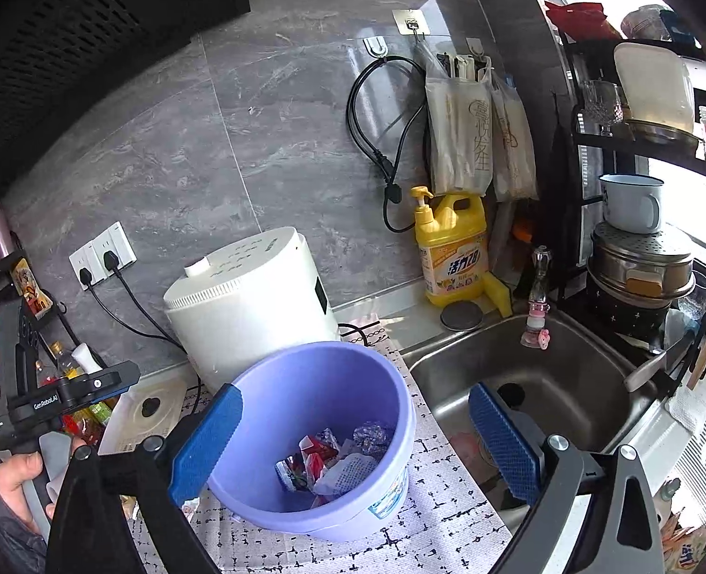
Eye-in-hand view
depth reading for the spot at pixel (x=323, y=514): 5.5 in.
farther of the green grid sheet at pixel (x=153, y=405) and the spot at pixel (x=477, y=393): No green grid sheet in this image.
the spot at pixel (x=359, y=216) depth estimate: 20.7 in.
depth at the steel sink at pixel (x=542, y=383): 18.7 in.
